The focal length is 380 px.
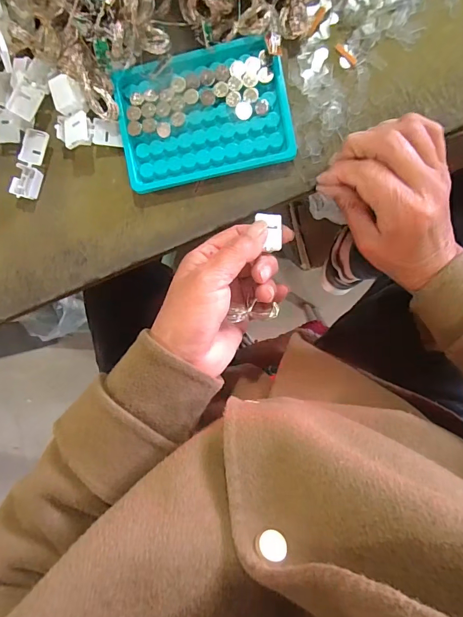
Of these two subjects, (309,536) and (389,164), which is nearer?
(309,536)

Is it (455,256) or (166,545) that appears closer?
(166,545)

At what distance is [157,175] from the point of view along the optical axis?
0.304 m

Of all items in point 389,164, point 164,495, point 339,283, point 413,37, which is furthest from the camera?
point 339,283

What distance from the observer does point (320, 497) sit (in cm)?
18.5

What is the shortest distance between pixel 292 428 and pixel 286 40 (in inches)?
11.15

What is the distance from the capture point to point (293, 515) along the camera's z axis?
19.2 centimetres

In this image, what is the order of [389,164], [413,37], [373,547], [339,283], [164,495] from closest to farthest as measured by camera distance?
1. [373,547]
2. [164,495]
3. [389,164]
4. [413,37]
5. [339,283]

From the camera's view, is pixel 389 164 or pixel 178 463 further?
pixel 389 164

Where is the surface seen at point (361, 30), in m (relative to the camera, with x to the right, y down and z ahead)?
(0.098, -0.210, 0.290)

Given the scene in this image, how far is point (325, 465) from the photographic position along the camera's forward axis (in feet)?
0.626

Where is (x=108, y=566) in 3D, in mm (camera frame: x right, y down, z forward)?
(-55, 115, 172)

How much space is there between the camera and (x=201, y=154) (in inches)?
11.74

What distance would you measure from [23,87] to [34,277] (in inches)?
5.84

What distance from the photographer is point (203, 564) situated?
17.9cm

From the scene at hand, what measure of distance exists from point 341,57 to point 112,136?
0.613ft

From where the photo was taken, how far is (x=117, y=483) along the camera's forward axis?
0.248 meters

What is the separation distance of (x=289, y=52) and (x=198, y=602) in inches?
13.99

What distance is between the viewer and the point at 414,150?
0.833 ft

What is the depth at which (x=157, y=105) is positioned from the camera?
29.4 centimetres

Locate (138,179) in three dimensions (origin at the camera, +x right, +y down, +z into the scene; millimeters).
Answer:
(-73, -101, 302)

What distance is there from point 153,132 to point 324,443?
25.3cm

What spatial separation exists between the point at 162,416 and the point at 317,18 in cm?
31.2
